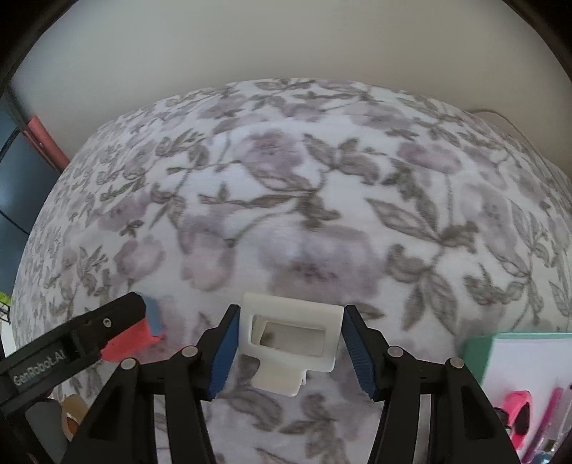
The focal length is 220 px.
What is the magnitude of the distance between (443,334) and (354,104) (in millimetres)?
253

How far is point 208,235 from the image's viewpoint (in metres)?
0.16

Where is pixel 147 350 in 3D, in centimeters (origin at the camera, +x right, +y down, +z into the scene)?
(-10.9, 7.5, 12.9)

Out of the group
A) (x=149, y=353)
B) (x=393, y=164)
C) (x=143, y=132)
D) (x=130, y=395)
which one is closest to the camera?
(x=130, y=395)

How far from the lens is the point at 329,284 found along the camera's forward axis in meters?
0.13

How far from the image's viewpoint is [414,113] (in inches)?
7.75

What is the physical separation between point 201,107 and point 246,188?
0.732 feet

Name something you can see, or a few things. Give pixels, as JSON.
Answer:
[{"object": "thin cable", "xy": [514, 126]}, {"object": "green-rimmed tray", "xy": [479, 349]}, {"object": "pale wall", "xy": [286, 46]}]

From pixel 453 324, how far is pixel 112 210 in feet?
1.05

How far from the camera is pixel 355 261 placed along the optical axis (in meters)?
0.13

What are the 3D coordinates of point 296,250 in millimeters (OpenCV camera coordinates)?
(4, -1, 137)

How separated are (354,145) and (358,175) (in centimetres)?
4.0

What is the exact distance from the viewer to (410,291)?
0.12 meters

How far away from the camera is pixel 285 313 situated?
0.10m

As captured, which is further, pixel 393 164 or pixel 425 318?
pixel 393 164

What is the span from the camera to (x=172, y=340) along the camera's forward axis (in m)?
0.13

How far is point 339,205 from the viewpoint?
15.6 centimetres

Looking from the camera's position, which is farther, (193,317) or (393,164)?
(393,164)
